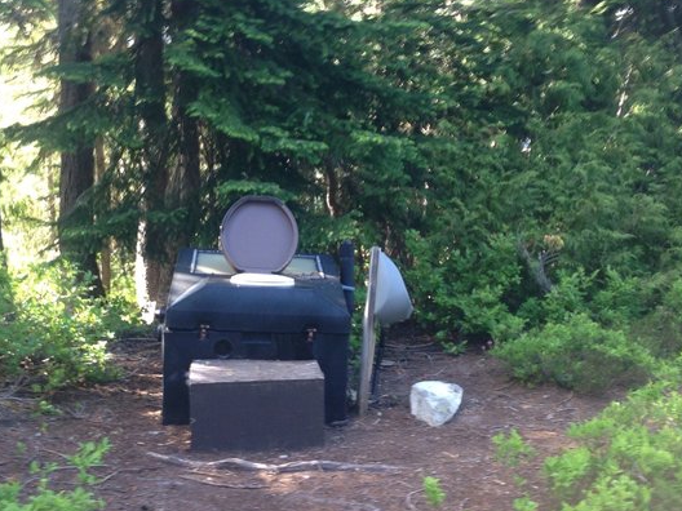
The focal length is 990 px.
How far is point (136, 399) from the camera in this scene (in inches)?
284

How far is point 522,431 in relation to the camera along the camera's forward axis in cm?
632

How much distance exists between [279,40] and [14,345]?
4805 mm

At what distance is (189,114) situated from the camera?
30.6 ft

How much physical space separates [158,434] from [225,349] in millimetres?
707

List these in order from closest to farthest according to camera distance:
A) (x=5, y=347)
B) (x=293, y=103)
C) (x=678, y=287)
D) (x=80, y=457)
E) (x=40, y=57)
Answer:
(x=80, y=457)
(x=5, y=347)
(x=678, y=287)
(x=293, y=103)
(x=40, y=57)

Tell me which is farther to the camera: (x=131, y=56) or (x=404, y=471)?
(x=131, y=56)

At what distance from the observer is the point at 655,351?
25.2 feet

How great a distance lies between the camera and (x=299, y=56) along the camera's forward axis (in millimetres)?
10243

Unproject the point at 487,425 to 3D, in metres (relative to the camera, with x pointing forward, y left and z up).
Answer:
(6.57, -0.96, -1.12)

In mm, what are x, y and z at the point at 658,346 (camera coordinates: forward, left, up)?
(7782, -2451, -704)

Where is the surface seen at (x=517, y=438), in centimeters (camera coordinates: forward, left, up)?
(469, -82, -86)

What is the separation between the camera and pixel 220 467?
560 cm

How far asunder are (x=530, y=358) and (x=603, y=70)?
4.90 m

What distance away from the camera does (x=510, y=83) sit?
11.1 metres

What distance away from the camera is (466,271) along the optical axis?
942 centimetres

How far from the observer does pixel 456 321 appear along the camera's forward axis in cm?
915

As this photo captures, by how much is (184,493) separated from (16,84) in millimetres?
11532

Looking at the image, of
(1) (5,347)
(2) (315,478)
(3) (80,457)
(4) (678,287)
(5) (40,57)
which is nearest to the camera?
(3) (80,457)

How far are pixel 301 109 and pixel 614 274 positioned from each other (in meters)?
3.36

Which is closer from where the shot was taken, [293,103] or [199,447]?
[199,447]

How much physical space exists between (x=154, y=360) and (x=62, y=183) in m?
5.12

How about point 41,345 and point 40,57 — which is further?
point 40,57
